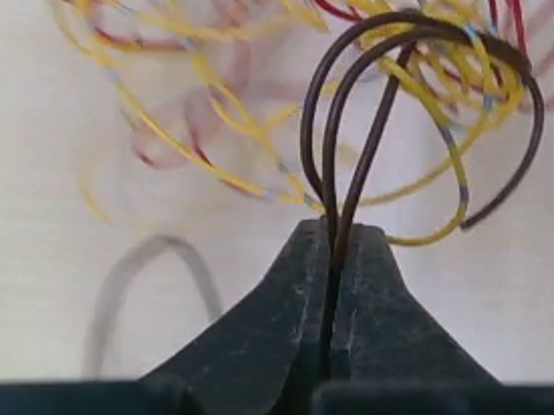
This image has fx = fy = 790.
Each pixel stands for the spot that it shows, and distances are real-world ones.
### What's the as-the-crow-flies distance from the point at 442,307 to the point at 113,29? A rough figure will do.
They're about 14 centimetres apart.

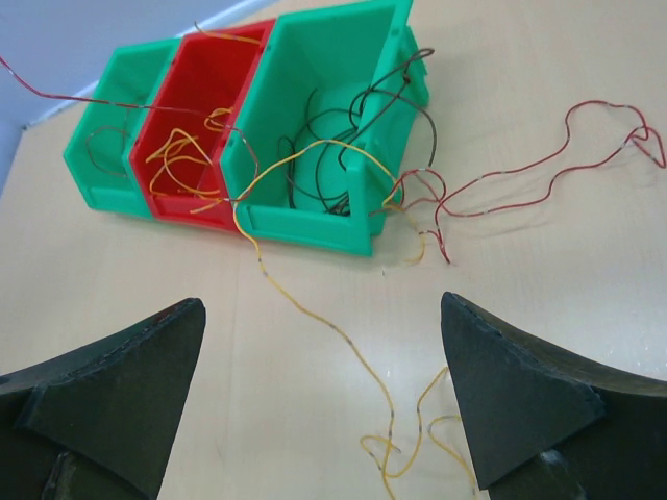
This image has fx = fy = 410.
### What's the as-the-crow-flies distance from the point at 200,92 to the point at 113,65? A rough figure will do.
They're about 13 centimetres apart.

